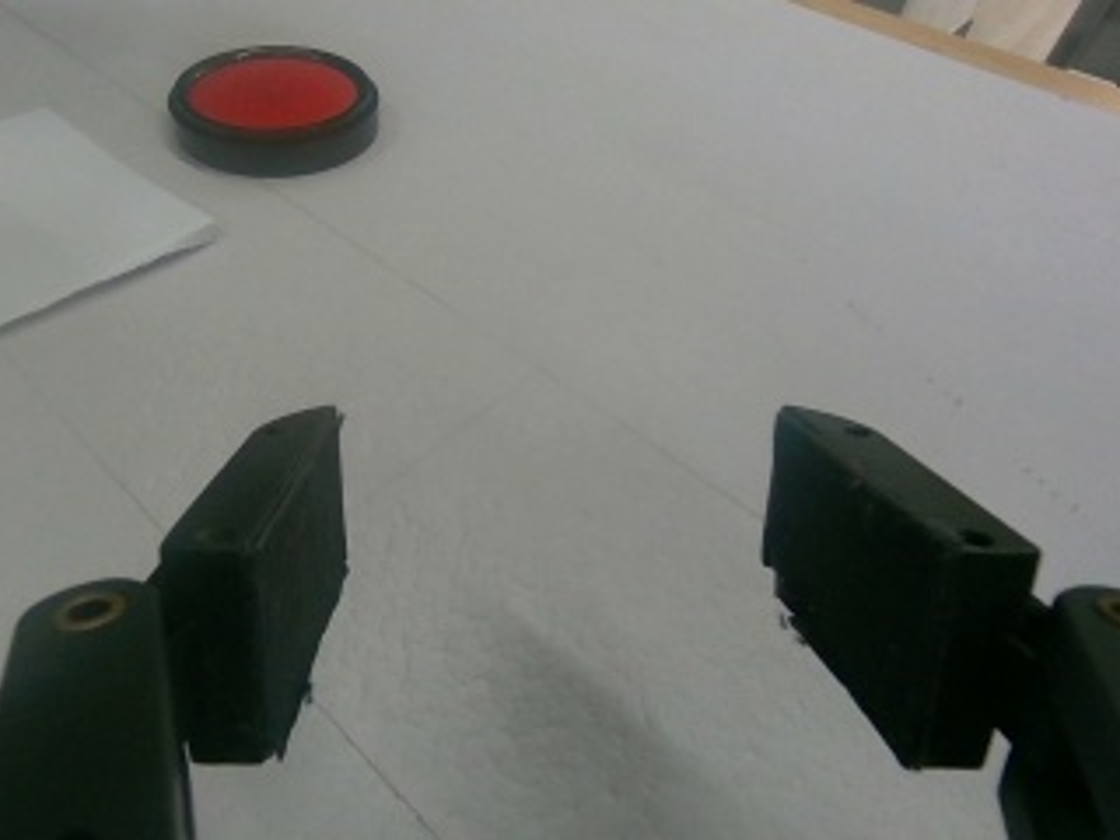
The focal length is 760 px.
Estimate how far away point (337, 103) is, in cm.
25.1
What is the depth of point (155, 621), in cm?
6.3
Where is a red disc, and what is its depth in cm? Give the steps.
Pixel: (271, 92)
Opposite edges: (190, 92), (358, 92)
Apparent size = 358 - 190 = 168 px
Actual size ≈ 5.5 cm
Distance = focal length × actual size / apparent size = 760 × 5.5 / 168 = 24.9 cm
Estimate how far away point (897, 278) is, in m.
0.23
